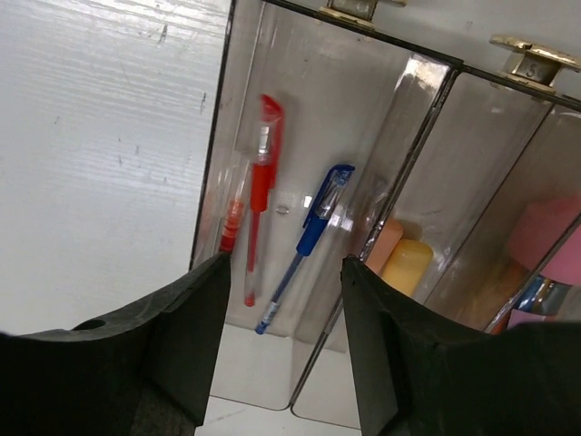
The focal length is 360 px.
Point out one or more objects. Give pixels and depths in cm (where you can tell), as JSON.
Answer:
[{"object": "yellow marker", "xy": [408, 265], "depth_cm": 21.7}, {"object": "blue pen", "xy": [313, 226], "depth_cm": 21.8}, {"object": "containers", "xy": [413, 137]}, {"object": "orange marker", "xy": [385, 246], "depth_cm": 21.2}]

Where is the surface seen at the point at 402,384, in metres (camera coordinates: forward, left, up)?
(0.062, -0.018, -0.029)

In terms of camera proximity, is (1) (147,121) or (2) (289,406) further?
(2) (289,406)

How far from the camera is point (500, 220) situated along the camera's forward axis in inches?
8.45

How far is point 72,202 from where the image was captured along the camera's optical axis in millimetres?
227

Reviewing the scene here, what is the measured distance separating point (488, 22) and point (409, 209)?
104mm

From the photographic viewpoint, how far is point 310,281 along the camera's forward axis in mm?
249

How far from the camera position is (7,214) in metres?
0.235

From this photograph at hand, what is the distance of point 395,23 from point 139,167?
161mm

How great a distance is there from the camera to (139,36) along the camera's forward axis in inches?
6.92

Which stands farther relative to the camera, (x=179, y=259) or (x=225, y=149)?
(x=179, y=259)

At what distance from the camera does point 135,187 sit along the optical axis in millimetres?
220

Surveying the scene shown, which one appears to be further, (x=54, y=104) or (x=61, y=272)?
(x=61, y=272)

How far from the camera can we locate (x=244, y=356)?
0.869ft

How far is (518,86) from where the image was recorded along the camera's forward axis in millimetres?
125

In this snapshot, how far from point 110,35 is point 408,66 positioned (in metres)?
0.149

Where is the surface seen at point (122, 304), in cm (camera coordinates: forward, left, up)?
(27.3, 13.6, -6.9)

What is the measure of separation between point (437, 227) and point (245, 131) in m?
0.131
